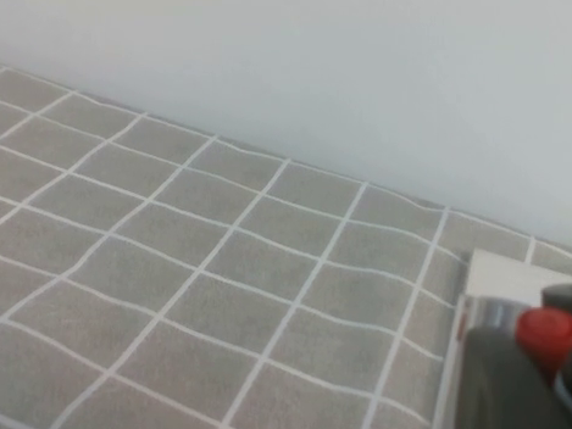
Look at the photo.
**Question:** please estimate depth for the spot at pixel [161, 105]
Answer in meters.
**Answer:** 0.474 m.

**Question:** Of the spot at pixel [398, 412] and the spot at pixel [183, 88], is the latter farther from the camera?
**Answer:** Yes.

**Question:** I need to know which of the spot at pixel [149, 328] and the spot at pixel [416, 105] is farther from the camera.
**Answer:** The spot at pixel [416, 105].

